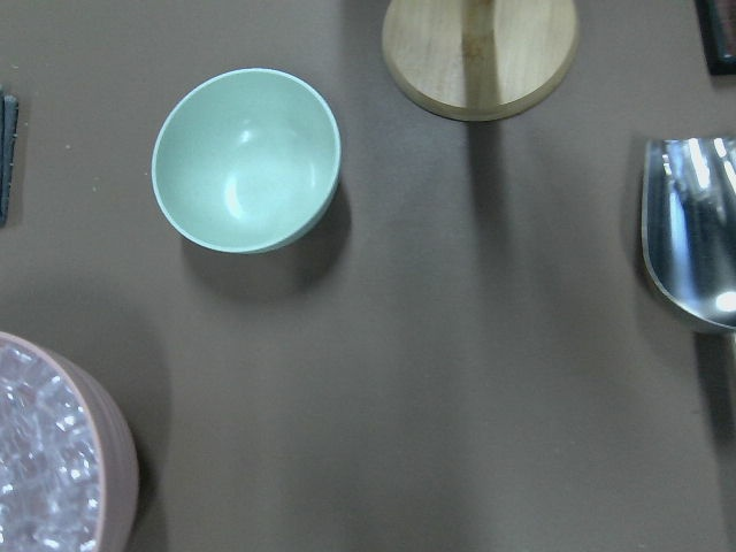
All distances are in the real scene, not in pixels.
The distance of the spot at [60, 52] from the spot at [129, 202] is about 17.0cm.
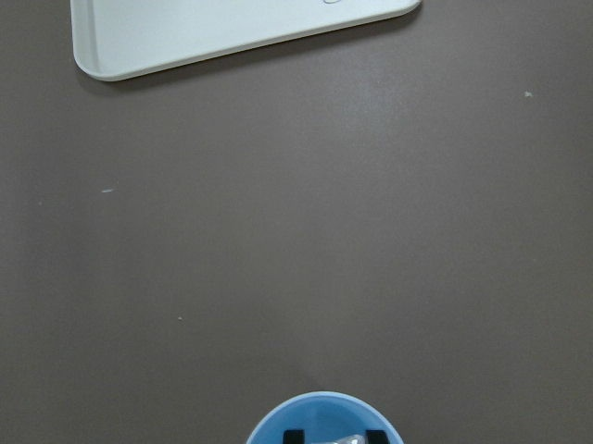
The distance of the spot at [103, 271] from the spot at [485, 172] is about 28.5cm.
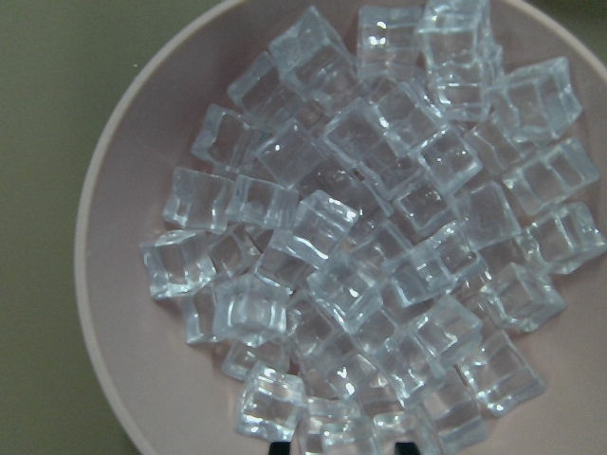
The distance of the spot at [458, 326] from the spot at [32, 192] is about 23.2cm.
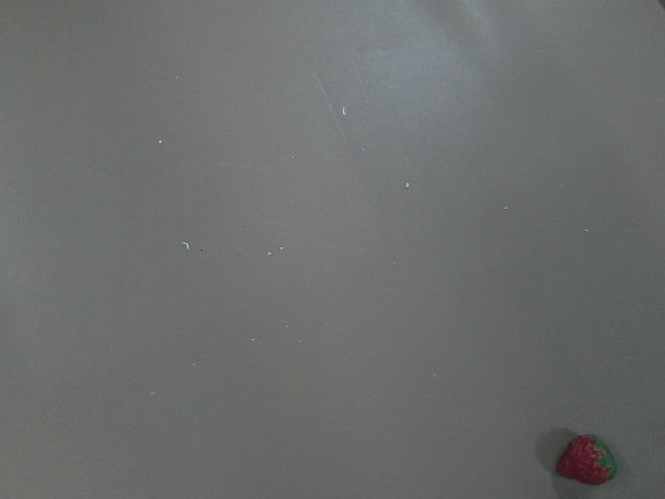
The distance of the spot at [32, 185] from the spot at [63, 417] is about 16.7cm.
